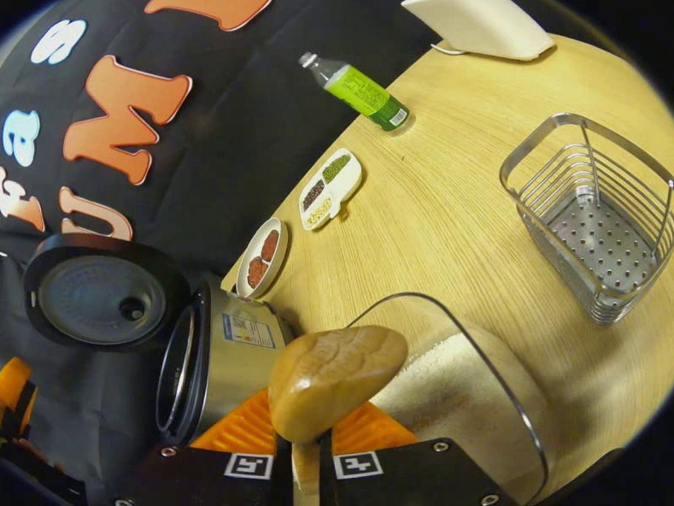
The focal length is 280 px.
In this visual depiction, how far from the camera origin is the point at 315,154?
615 millimetres

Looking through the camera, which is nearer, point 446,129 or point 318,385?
point 318,385

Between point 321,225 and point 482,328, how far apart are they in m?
0.328

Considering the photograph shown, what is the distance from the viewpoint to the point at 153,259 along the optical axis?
275 millimetres

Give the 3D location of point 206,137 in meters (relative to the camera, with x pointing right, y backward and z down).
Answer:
(-0.289, -0.524, -0.306)

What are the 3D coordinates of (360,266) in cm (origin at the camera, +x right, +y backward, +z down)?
(2.9, -34.0, 1.9)

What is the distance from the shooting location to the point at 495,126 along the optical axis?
0.785ft

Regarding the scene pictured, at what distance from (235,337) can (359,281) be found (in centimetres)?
15.9

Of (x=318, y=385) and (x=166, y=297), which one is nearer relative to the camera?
(x=318, y=385)

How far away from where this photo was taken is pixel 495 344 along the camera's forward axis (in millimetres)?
155

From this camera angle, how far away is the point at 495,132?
23.8cm

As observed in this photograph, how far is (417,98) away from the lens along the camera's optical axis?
389 mm

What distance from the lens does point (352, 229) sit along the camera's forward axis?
387 mm

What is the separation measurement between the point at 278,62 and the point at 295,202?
369 millimetres

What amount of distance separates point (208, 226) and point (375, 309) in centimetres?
61.5

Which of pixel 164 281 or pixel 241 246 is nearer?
pixel 164 281

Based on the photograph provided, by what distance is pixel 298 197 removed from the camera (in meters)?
0.613
